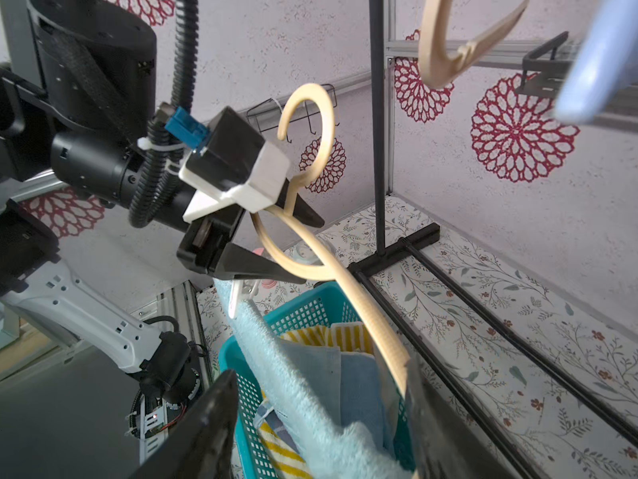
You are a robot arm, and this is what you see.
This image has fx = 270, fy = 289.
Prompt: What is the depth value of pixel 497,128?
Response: 58.6 cm from the camera.

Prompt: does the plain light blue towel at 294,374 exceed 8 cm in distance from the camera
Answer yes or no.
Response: Yes

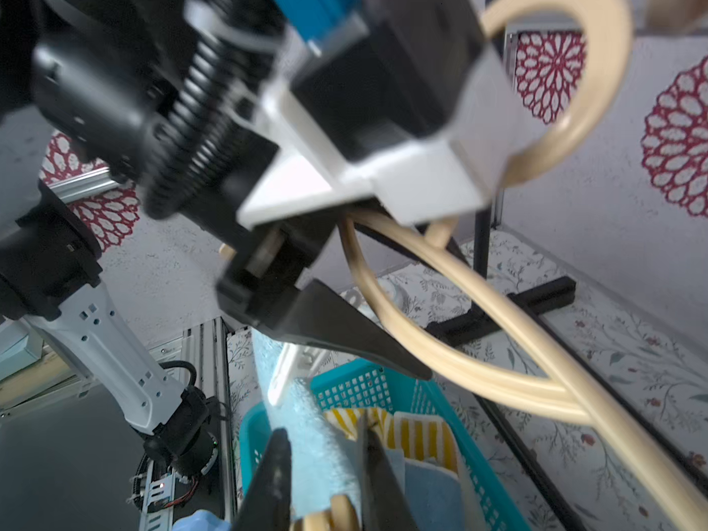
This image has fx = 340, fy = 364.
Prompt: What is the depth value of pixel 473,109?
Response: 6.8 cm from the camera.

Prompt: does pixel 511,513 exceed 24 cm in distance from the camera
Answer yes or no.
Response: Yes

